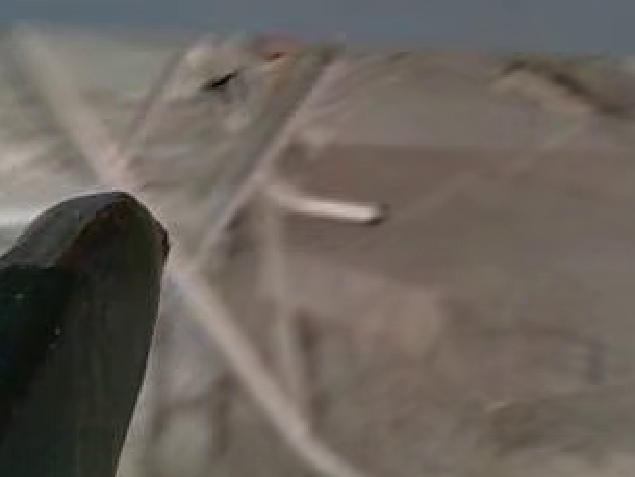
Operator: How far from the camera would you say the point at x=446, y=415 is? Answer in metres.
Robot: 1.04 m
Operator: How far from the camera would you say the point at x=450, y=444 is? Answer in metres.
Robot: 1.01 m
Operator: How far from the camera would you say the point at x=427, y=413 is? Answer in metres.
Robot: 1.04 m
Operator: How far from the camera would you say the point at x=573, y=446 is? Answer in metres.
Robot: 1.02 m
Operator: How far from the camera would you say the point at x=169, y=450 is? Answer in metres.
Robot: 0.97 m
Operator: How far from the camera would you say the point at x=569, y=1 is? Answer in metres.
Robot: 0.31 m
Operator: Report the depth value at the point at x=494, y=438. Answer in metres.
Robot: 1.02 m
